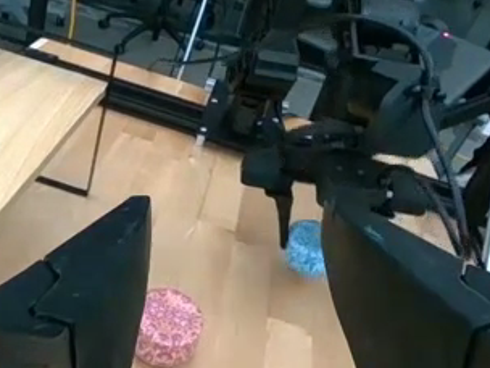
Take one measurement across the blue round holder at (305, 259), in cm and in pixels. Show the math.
True size ~ 6.1 cm
Opposite edges: (301, 222), (307, 276)
Size in the image = sqrt((307 - 301)**2 + (276 - 222)**2) = 54 px
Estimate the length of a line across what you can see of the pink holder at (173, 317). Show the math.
True size ~ 6.3 cm
Opposite edges: (162, 366), (178, 292)
Size in the image = sqrt((178 - 162)**2 + (366 - 292)**2) = 76 px
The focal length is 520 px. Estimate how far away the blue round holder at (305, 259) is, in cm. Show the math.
Depth = focal length * true size / size in the image = 520 * 6.1 / 54 = 58.7 cm
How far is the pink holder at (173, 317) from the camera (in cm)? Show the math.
Depth = focal length * true size / size in the image = 520 * 6.3 / 76 = 43.1 cm
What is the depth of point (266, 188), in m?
0.544
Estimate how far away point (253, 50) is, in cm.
71.7
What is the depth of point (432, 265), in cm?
7.4
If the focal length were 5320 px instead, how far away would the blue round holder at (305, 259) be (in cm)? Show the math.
Depth = focal length * true size / size in the image = 5320 * 6.1 / 54 = 601.0 cm
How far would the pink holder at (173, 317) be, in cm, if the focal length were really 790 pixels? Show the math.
Depth = focal length * true size / size in the image = 790 * 6.3 / 76 = 65.5 cm
